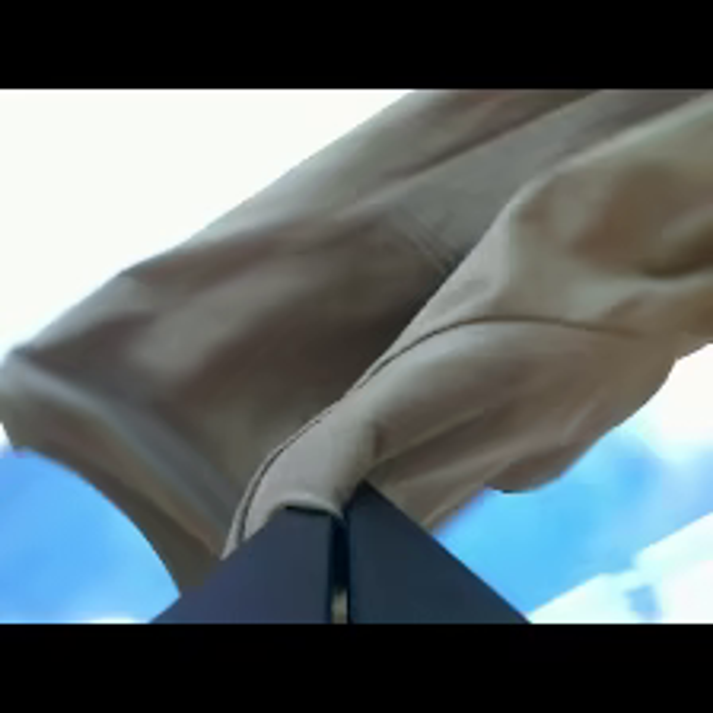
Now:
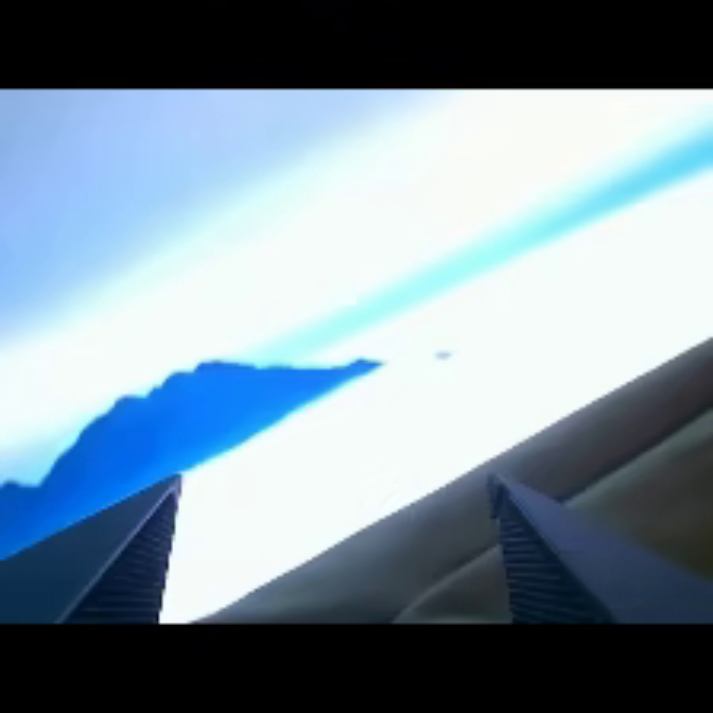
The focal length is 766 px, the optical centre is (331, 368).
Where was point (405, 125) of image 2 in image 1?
out of view
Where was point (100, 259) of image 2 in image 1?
out of view
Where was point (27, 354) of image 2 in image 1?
out of view
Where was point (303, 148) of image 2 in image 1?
out of view
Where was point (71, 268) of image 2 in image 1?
out of view
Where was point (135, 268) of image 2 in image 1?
out of view
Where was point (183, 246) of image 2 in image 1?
out of view
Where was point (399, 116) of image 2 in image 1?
out of view
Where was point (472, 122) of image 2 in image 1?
out of view
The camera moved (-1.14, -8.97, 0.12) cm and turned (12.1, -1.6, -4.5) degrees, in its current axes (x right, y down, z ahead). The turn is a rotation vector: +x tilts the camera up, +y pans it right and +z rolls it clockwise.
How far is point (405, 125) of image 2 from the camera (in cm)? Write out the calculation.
Match in image 1: out of view, so can't triangulate
Depth ~ 37.8 cm
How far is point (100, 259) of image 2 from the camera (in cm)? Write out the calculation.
Match in image 1: out of view, so can't triangulate
Depth ~ 38.5 cm
